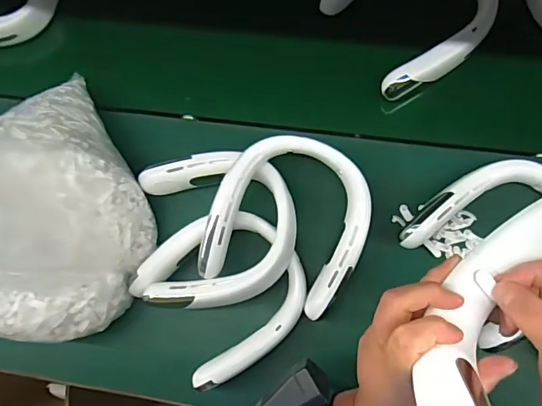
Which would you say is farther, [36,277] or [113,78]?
[113,78]

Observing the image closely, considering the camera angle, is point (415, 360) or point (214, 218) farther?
point (214, 218)

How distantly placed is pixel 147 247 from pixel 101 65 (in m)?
0.287

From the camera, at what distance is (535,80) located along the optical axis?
591mm

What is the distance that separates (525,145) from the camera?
608mm

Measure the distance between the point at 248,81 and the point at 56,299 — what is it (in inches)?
15.26

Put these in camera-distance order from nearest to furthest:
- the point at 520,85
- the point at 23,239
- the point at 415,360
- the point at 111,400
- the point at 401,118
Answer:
the point at 415,360, the point at 23,239, the point at 520,85, the point at 401,118, the point at 111,400

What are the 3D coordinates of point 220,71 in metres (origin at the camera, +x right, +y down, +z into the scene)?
(-0.071, -0.188, 0.698)

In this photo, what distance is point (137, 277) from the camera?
605mm

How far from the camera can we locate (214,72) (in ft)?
2.288

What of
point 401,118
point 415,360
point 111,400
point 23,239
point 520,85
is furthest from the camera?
point 111,400

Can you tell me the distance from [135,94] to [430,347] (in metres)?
0.570

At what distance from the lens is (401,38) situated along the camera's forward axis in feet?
2.188

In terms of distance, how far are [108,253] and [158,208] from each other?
0.311 feet

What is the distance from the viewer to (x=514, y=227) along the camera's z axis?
0.993 feet

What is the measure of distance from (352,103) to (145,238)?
1.147ft

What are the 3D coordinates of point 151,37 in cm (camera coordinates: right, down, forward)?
(-17.4, -24.3, 72.4)

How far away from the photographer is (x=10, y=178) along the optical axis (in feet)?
1.799

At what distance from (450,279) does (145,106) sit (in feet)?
1.682

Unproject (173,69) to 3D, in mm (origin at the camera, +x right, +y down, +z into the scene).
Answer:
(-141, -193, 710)

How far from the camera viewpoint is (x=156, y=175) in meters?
0.622

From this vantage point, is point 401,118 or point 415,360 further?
point 401,118

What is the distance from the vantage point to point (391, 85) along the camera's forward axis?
1.989 feet
